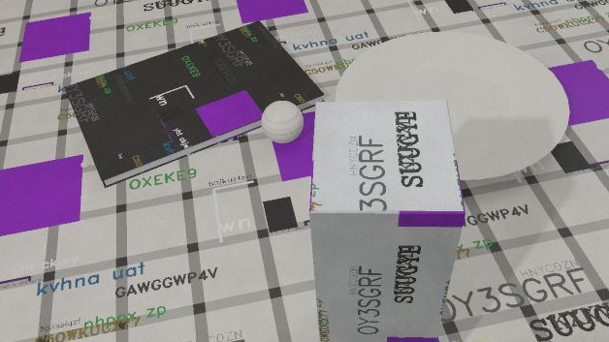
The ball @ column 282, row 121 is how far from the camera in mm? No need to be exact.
545
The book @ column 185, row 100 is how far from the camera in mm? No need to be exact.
611
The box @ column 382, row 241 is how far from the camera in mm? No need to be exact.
271
